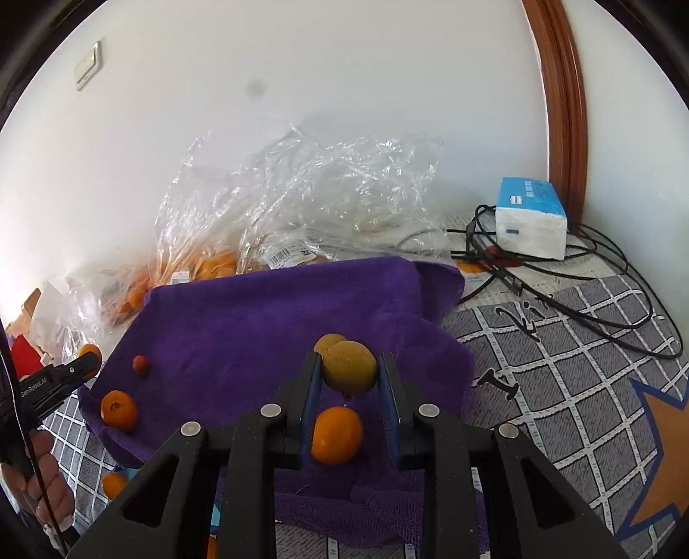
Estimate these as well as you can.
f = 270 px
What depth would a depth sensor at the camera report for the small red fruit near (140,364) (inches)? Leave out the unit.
8.5

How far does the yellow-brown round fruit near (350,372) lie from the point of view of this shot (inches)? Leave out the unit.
4.1

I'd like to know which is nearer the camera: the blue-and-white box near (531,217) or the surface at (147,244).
blue-and-white box near (531,217)

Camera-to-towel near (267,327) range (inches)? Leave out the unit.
9.8

